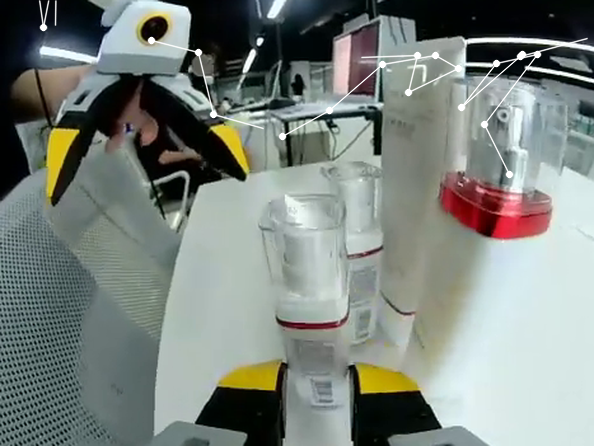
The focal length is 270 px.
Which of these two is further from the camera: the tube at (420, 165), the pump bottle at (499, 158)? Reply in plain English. The tube is farther.
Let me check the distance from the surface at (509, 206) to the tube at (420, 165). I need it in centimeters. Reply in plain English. I get 5.7 centimetres.
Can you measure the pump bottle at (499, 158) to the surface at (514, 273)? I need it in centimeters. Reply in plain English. Around 4.0 centimetres.
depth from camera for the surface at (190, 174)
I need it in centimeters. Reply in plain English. Estimated at 151.5 centimetres.
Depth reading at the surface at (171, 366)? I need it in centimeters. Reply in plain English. Approximately 16.6 centimetres.
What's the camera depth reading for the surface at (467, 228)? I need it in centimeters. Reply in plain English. It's 7.4 centimetres away.
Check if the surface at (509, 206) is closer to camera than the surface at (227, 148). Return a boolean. true
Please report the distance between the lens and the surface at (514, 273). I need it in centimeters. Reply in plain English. Roughly 6.8 centimetres from the viewpoint.
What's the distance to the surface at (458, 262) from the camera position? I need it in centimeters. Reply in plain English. About 7.9 centimetres.
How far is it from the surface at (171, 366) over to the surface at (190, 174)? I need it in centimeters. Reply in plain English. Somewhere around 151.0 centimetres.
